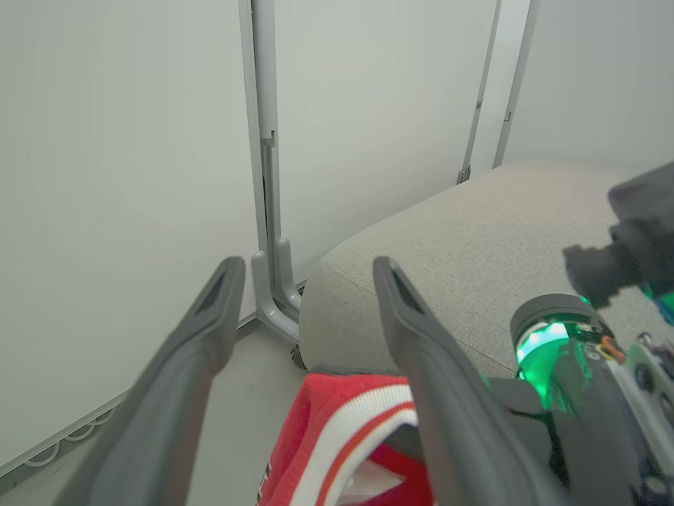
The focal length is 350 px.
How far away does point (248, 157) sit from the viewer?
2.192ft

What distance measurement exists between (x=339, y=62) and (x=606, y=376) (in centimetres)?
80.2

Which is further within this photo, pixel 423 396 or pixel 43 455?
pixel 43 455

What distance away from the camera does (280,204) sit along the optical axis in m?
0.78

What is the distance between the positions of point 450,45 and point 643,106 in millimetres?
613

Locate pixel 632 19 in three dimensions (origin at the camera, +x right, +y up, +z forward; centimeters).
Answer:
(87.2, 68.7, 97.7)

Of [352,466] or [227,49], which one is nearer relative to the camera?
[352,466]

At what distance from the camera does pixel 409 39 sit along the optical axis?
916 millimetres

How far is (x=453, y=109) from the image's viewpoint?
1.26 meters

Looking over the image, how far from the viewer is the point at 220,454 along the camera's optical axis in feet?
2.03

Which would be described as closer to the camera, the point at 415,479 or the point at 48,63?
the point at 415,479

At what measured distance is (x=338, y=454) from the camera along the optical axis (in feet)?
0.35

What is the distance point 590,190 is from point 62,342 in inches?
42.79

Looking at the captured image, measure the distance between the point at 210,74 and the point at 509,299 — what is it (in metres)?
0.57

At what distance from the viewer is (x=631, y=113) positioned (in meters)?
1.06

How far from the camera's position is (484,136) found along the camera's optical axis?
1.45m

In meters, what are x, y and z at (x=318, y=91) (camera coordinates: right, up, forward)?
(-0.042, 0.357, 0.745)

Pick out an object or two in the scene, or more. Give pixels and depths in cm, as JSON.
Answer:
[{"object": "clothing", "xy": [335, 421], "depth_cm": 11.3}]
